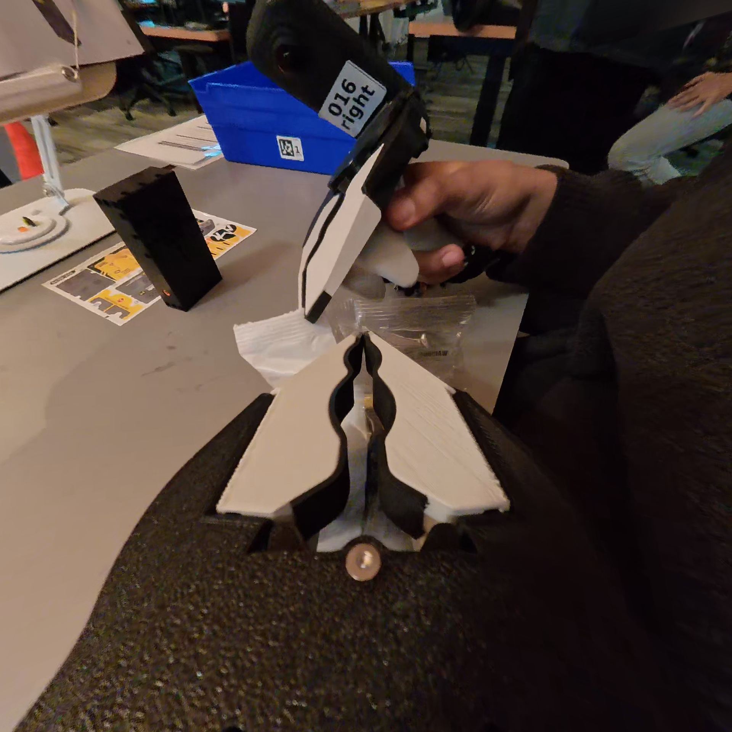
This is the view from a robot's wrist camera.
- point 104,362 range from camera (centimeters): 26.1
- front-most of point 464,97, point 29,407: point 29,407
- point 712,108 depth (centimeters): 95.6
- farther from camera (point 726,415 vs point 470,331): point 470,331
